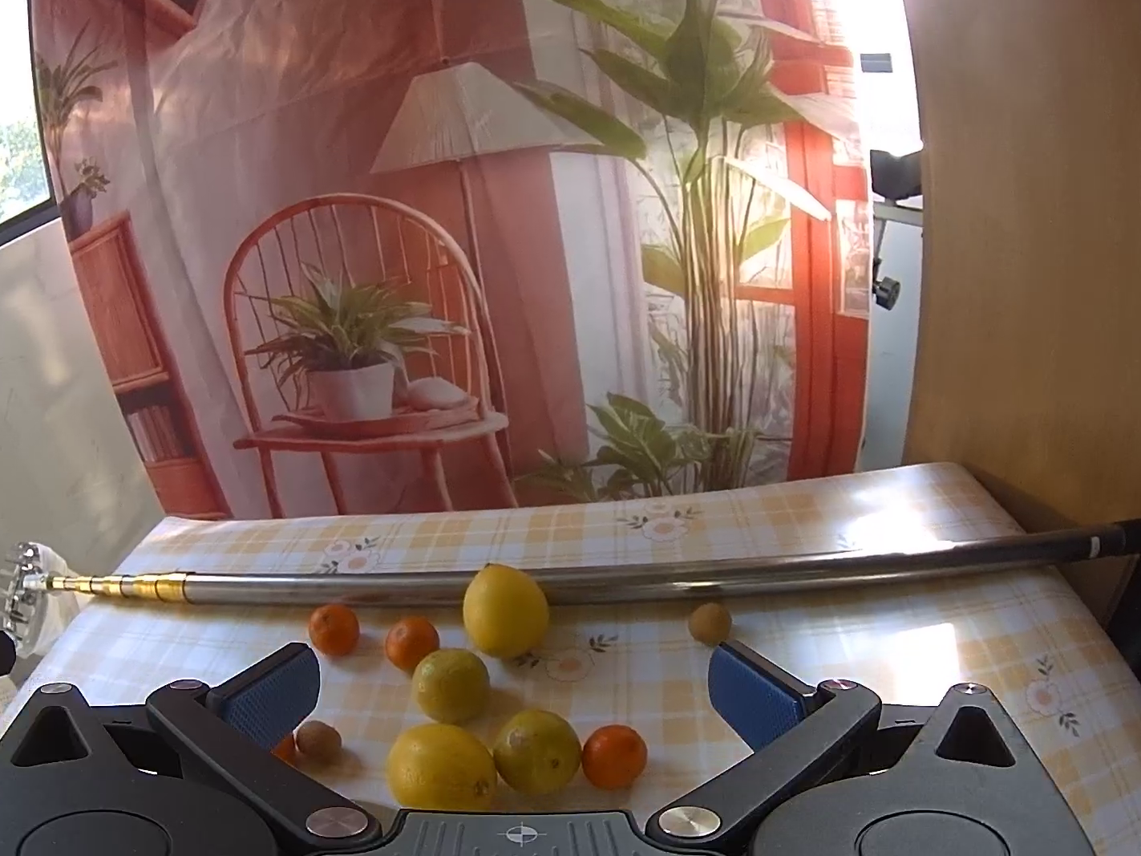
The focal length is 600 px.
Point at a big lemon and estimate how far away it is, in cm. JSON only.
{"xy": [504, 612], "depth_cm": 37.1}
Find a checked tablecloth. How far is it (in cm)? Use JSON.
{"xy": [904, 668], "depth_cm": 31.6}
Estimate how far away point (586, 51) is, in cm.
53.0
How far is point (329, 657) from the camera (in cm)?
41.9
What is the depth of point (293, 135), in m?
0.630
